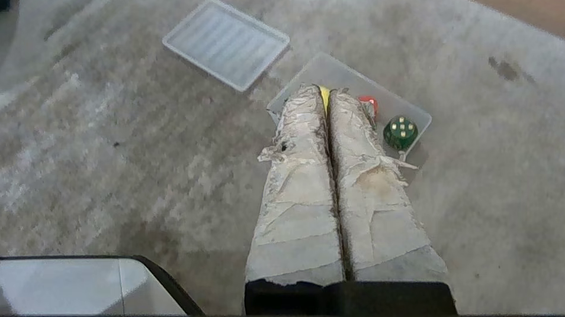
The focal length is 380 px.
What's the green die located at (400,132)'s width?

From the image, the width of the green die located at (400,132) is estimated at 6.1 cm.

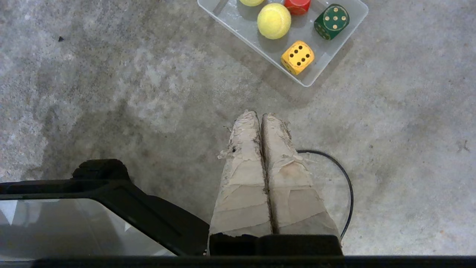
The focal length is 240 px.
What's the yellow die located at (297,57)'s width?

From the image, the width of the yellow die located at (297,57) is estimated at 5.7 cm.

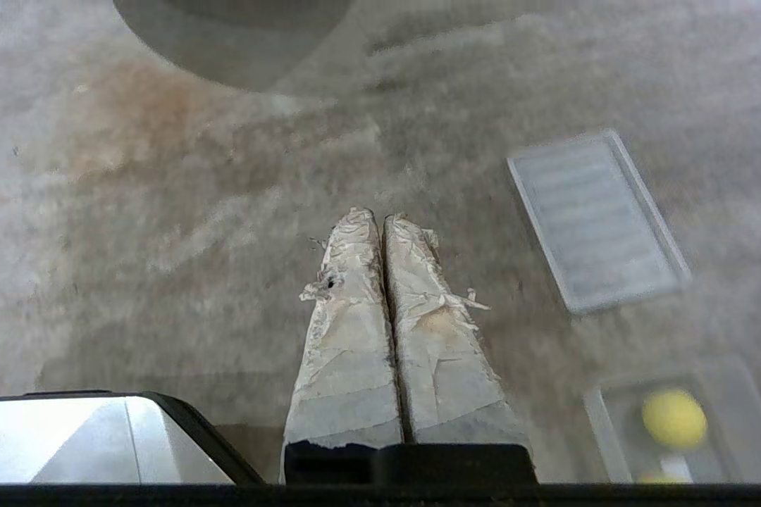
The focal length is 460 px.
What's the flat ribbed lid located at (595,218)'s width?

From the image, the width of the flat ribbed lid located at (595,218) is estimated at 19.0 cm.

